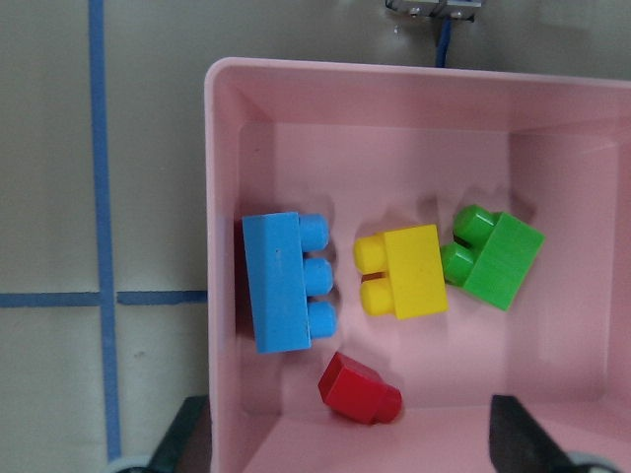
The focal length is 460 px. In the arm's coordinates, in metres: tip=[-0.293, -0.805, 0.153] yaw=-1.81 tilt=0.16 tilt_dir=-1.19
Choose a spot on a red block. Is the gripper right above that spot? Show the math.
Red block: pixel (353, 389)
Where the gripper would land: (308, 318)
Offset right in the image ≈ 0.031 m
Offset up in the image ≈ -0.052 m
Image right, in the arm's axes = (cos(yaw), sin(yaw)) = (cos(-1.81), sin(-1.81)) = (-0.237, -0.972)
Image up, in the arm's axes = (-sin(yaw), cos(yaw)) = (0.972, -0.237)
Move = offset right × image right + offset up × image up = 0.031 × (-0.237, -0.972) + (-0.052) × (0.972, -0.237) = (-0.058, -0.018) m
Target = tip + move = (-0.293, -0.805) + (-0.058, -0.018) = (-0.351, -0.823) m
Distance to move = √((-0.058)² + (-0.018)²) = 0.061 m
Lined up (within 0.02 m)? 0.061 ≥ 0.02, so no
